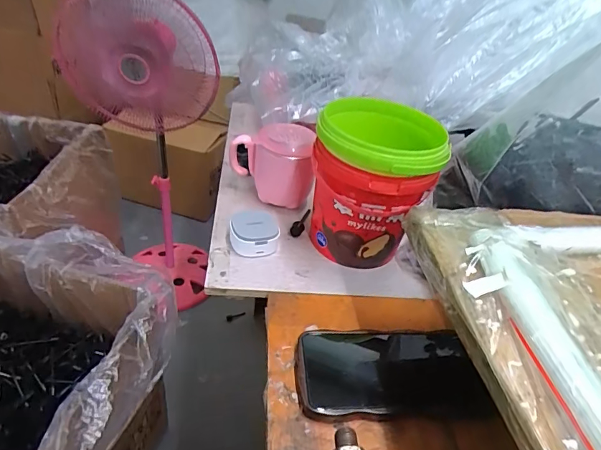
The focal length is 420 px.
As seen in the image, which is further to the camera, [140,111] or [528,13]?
[140,111]

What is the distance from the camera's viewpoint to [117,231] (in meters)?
1.344

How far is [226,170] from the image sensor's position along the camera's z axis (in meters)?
0.612

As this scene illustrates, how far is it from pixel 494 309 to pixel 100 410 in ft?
1.789

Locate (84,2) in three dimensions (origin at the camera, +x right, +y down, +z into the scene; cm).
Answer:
(-57.3, -59.3, 112.0)

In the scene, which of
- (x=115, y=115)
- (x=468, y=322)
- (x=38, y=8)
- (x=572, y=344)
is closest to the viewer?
(x=572, y=344)

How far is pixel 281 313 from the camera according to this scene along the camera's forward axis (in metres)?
0.406

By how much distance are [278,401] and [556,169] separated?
32.0cm

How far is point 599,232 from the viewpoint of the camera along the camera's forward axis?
1.054 feet

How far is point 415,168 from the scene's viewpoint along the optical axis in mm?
392

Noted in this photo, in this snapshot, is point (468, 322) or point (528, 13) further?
point (528, 13)

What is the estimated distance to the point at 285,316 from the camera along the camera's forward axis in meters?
0.403

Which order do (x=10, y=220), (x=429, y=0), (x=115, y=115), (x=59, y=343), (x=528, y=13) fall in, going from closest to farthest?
(x=528, y=13) < (x=429, y=0) < (x=59, y=343) < (x=10, y=220) < (x=115, y=115)

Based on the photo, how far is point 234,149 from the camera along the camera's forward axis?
1.743ft

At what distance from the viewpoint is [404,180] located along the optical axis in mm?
397

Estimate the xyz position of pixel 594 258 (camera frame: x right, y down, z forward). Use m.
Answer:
(0.215, 0.024, 0.308)

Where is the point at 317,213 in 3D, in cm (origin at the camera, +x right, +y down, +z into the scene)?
(1.9, -1.3, 47.4)

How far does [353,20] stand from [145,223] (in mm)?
1130

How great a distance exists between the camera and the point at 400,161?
37.8 centimetres

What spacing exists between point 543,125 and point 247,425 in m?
1.015

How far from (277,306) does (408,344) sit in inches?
7.73

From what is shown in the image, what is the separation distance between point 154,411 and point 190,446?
10.75 inches
